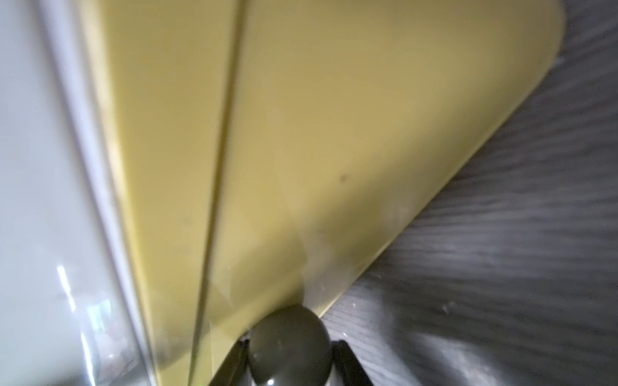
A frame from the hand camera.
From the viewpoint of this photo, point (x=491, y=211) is 0.062 m away.
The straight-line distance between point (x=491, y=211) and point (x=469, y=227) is 0.006 m.
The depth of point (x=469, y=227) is 0.066 m.
